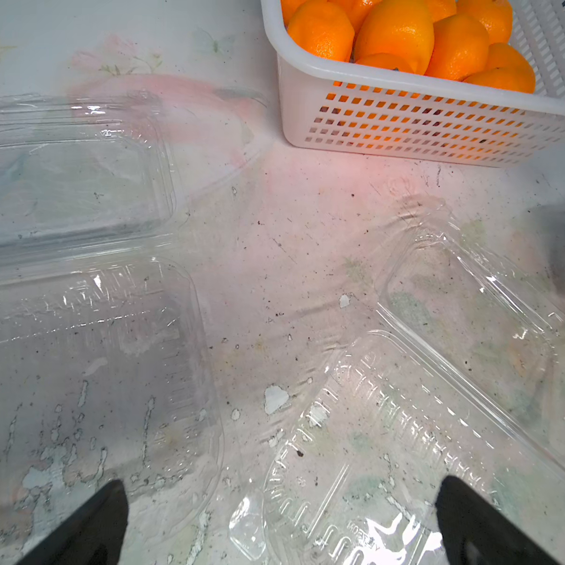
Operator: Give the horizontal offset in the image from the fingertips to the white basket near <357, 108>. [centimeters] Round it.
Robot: 6cm right
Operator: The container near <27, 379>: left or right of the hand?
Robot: left
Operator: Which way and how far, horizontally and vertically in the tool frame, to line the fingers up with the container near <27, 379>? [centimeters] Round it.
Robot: 17cm left, 5cm down
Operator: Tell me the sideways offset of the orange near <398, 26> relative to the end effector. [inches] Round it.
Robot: 4in right
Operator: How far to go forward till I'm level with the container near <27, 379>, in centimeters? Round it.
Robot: 11cm
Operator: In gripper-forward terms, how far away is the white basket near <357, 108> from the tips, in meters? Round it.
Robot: 0.24m
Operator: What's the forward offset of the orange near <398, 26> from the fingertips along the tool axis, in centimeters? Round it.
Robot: 29cm
